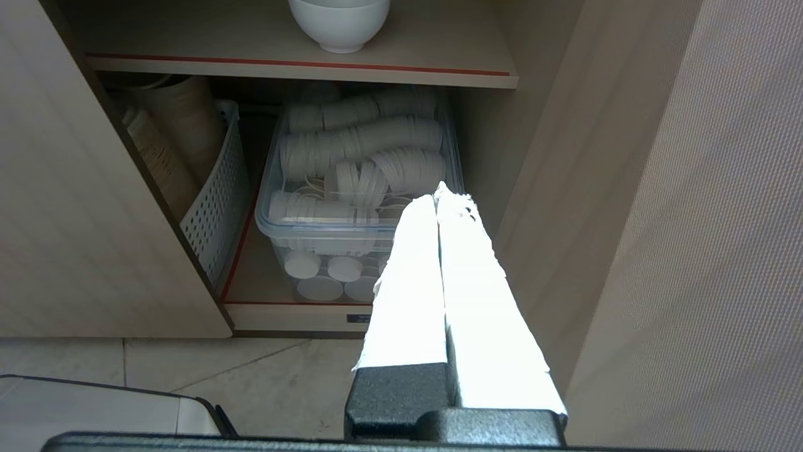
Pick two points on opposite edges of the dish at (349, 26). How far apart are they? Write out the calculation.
Real size ≈ 9.1 cm
Edges: (299, 26), (381, 26)
Size in pixels = 381 - 299 = 82 px
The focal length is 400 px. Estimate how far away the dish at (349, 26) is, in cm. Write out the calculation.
Depth = focal length * real size / size in pixels = 400 * 9.1 / 82 = 44.4 cm
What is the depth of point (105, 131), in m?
0.362
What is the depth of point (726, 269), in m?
0.200
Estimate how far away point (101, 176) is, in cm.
40.2
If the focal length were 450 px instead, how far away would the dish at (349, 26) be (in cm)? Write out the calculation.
Depth = focal length * real size / size in pixels = 450 * 9.1 / 82 = 49.9 cm
